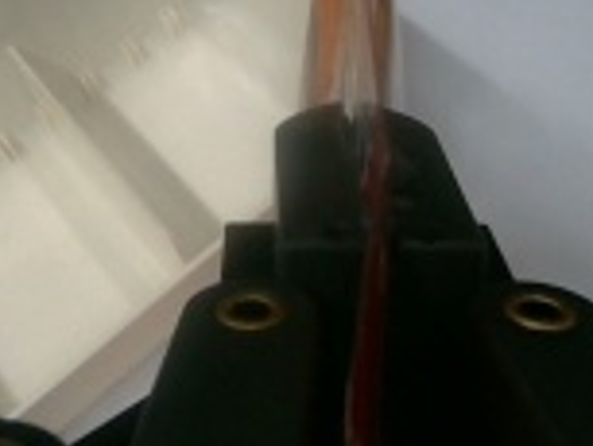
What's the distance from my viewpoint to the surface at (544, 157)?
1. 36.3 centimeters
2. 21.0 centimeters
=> 1.
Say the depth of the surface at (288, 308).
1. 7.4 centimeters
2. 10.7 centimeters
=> 1.
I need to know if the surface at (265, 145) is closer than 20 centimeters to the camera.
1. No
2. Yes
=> 1.
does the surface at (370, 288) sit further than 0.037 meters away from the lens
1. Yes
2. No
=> 1.
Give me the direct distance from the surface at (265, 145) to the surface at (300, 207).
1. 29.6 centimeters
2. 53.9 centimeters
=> 1.
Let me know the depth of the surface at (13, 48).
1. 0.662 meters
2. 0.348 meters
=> 2.
